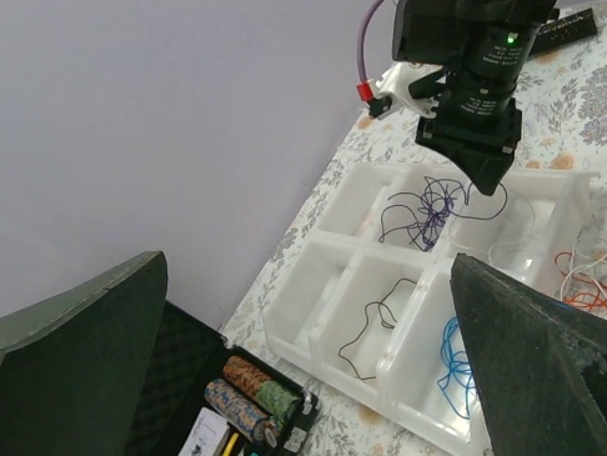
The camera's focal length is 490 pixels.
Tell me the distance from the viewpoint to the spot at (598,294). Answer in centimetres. approximately 52.0 centimetres
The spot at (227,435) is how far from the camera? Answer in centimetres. approximately 71.2 centimetres
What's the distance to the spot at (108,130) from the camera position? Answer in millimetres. approximately 753 millimetres
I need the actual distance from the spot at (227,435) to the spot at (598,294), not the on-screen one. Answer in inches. approximately 20.4 inches
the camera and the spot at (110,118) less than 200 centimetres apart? yes
